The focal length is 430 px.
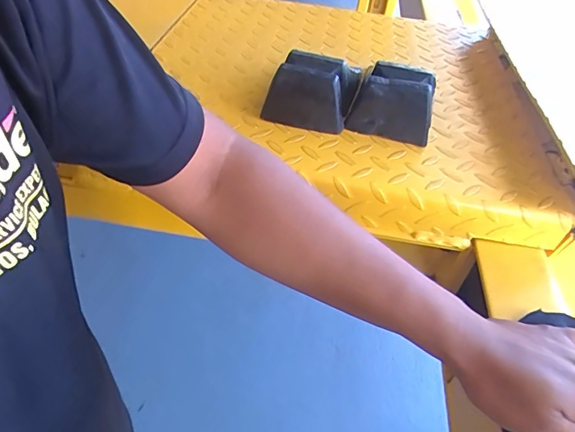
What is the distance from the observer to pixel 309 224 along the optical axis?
13.16 inches

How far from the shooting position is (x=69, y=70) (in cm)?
23.9

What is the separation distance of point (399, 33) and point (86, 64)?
0.61m

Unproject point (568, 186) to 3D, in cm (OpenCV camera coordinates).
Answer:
(29.4, -3.1, 45.1)

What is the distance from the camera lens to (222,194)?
0.34 m

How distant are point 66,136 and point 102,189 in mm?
230

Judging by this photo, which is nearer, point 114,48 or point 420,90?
point 114,48

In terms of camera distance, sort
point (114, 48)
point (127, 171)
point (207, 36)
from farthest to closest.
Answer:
point (207, 36) > point (127, 171) > point (114, 48)

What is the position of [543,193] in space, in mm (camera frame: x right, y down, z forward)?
(261, -23, 440)

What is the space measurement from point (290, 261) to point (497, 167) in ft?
0.89

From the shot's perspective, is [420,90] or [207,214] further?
[420,90]

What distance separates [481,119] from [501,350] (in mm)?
329

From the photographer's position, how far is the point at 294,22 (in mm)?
719

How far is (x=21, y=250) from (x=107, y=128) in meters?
0.09

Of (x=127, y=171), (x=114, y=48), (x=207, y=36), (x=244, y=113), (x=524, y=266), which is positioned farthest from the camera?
(x=207, y=36)

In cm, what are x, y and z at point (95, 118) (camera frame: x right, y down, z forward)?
(-11.5, -5.9, 25.9)

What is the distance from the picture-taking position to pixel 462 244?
457mm

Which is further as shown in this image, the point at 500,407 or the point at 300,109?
the point at 300,109

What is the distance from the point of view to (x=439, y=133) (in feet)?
1.68

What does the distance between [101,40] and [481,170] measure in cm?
38.3

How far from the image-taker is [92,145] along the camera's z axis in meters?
0.27

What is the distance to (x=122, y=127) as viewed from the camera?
0.881ft

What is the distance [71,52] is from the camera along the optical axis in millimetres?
237
